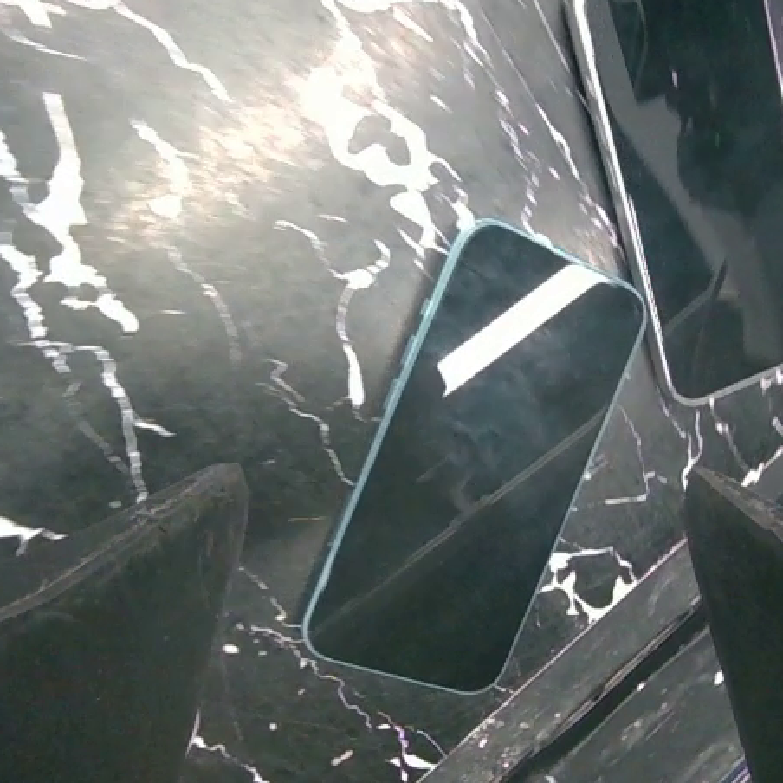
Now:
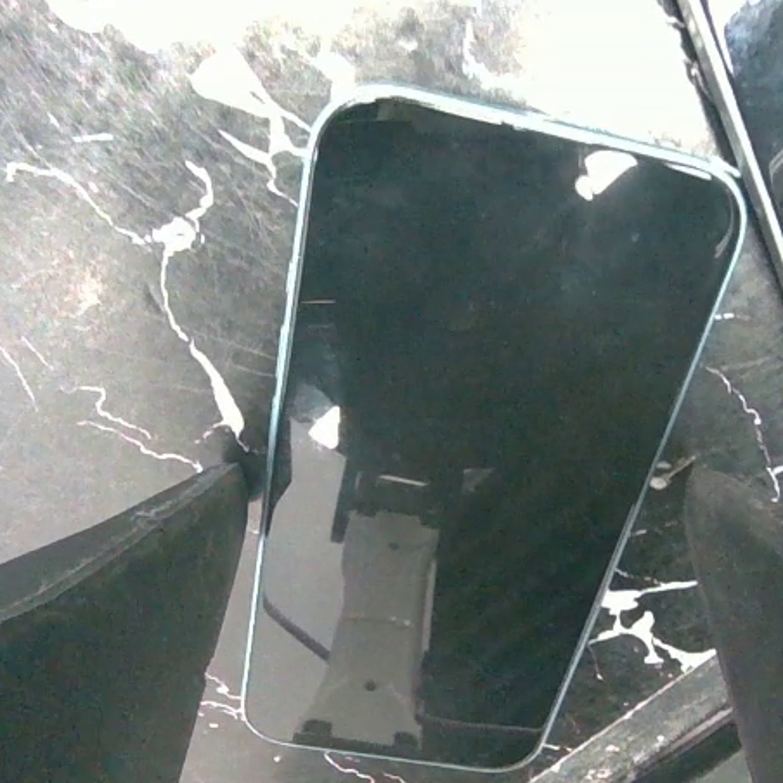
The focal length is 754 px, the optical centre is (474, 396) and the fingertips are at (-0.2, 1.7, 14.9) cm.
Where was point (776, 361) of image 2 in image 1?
[649, 408]
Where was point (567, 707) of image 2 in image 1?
[517, 650]
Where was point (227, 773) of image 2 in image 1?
[256, 708]
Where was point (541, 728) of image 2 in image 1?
[500, 667]
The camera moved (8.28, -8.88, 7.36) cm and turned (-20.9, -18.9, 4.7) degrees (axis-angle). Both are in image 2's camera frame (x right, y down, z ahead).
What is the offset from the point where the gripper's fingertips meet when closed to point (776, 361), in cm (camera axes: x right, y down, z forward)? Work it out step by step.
Match in image 1: (649, 408)
Lens distortion: small
Without the rotation = (649, 408) rotated by (20.9, 18.9, -4.7) degrees = (961, 68)
Shift in y = 68 - 361 = -293 px
Pixels from centre = 68 - 396 = -328 px
Depth = (focal length * move down - pixels from centre * move ahead) / shift = (754 * (-8.88) - (-328) * 7.36) / (-293) = (-6695.52 - (-2414.08)) / (-293) = -4281.44 / (-293) = 14.6 cm
Right of the camera = (x - centre x) * depth / focal length = (776 - 474) * 14.6 / 754 = 5.8 cm
Down from the camera = (y - centre y) * depth / focal length = (361 - 396) * 14.6 / 754 = -0.7 cm
From the fingertips = (right, down, depth) - fingertips = (5.8, -0.7, 14.6) - (-0.2, 1.7, 14.9) = (6.0, -2.4, -0.3) cm
Between the fingers? no
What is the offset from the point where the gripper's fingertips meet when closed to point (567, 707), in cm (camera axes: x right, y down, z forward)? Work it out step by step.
Match in image 1: (517, 650)
Lens distortion: small
Without the rotation = (517, 650) rotated by (20.9, 18.9, -4.7) degrees = (784, 357)
Shift in y = 357 - 707 = -350 px
Pixels from centre = 357 - 396 = -39 px
Depth = (focal length * move down - pixels from centre * move ahead) / shift = (754 * (-8.88) - (-39) * 7.36) / (-350) = (-6695.52 - (-287.04)) / (-350) = -6408.48 / (-350) = 18.3 cm
Right of the camera = (x - centre x) * depth / focal length = (567 - 474) * 18.3 / 754 = 2.3 cm
Down from the camera = (y - centre y) * depth / focal length = (707 - 396) * 18.3 / 754 = 7.5 cm
From the fingertips = (right, down, depth) - fingertips = (2.3, 7.5, 18.3) - (-0.2, 1.7, 14.9) = (2.5, 5.8, 3.4) cm
Between the fingers? no
